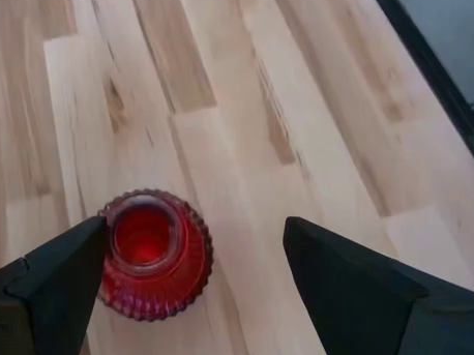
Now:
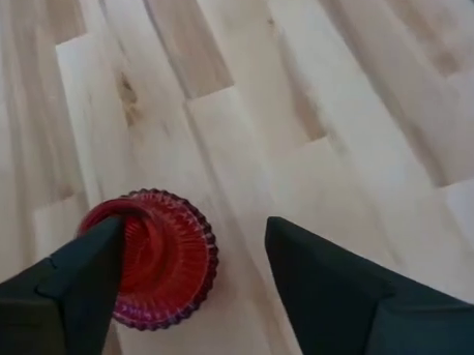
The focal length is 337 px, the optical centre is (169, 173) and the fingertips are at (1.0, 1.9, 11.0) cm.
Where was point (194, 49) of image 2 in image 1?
[181, 66]
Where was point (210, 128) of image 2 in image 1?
[192, 144]
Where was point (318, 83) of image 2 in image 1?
[290, 115]
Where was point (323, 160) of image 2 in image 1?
[291, 184]
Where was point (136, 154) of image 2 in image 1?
[119, 160]
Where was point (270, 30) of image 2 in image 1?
[252, 61]
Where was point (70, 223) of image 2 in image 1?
[46, 221]
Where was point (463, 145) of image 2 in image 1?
[403, 183]
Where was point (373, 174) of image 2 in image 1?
[331, 200]
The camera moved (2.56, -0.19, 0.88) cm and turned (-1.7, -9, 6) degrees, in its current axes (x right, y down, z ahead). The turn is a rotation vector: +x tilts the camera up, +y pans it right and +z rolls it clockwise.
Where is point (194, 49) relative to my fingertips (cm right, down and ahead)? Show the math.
Match in image 1: (181, 66)
Lens distortion: small
Without the rotation = (181, 66) rotated by (1.7, 9, -6) degrees = (223, 50)
Parallax in x = 223 - 194 = 29 px
Pixels from centre = 223 - 169 = 54 px
Depth = (focal length * move right - pixels from centre * move ahead) / parallax = (337 * 2.56 - 54 * 0.88) / 29 = (862.72 - 47.52) / 29 = 815.2 / 29 = 28.1 cm
Right of the camera = (x - centre x) * depth / focal length = (194 - 169) * 28.1 / 337 = 2.1 cm
Down from the camera = (y - centre y) * depth / focal length = (49 - 173) * 28.1 / 337 = -10.3 cm
Offset = (right, down, depth) - fingertips = (2.1, -10.3, 28.1) - (1.0, 1.9, 11.0) = (1.1, -12.2, 17.1) cm
Between the fingers? no
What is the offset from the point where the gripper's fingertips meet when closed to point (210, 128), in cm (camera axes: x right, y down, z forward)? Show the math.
Match in image 1: (192, 144)
Lens distortion: small
Without the rotation = (192, 144) rotated by (1.7, 9, -6) degrees = (242, 128)
Parallax in x = 242 - 210 = 32 px
Pixels from centre = 242 - 169 = 73 px
Depth = (focal length * move right - pixels from centre * move ahead) / parallax = (337 * 2.56 - 73 * 0.88) / 32 = (862.72 - 64.24) / 32 = 798.48 / 32 = 25.0 cm
Right of the camera = (x - centre x) * depth / focal length = (210 - 169) * 25.0 / 337 = 3.0 cm
Down from the camera = (y - centre y) * depth / focal length = (128 - 173) * 25.0 / 337 = -3.3 cm
Offset = (right, down, depth) - fingertips = (3.0, -3.3, 25.0) - (1.0, 1.9, 11.0) = (2.0, -5.2, 14.0) cm
Between the fingers? no
